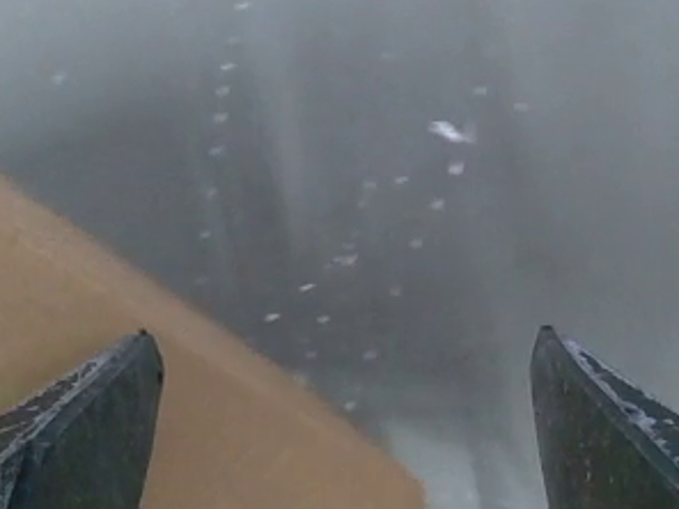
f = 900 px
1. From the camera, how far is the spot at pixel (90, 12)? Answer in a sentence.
In camera coordinates, the spot at pixel (90, 12) has a depth of 13.0 inches.
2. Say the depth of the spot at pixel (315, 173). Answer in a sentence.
The camera sees the spot at pixel (315, 173) at a depth of 11.0 inches.
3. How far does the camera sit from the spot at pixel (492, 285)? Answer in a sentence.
The spot at pixel (492, 285) lies at roughly 9.8 inches from the camera.
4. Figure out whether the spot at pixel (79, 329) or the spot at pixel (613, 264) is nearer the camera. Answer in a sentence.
Looking at the spot at pixel (613, 264) and the spot at pixel (79, 329), what sits nearer the lens is the spot at pixel (79, 329).
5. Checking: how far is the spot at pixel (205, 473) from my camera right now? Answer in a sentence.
The picture puts the spot at pixel (205, 473) at a depth of 6.6 inches.
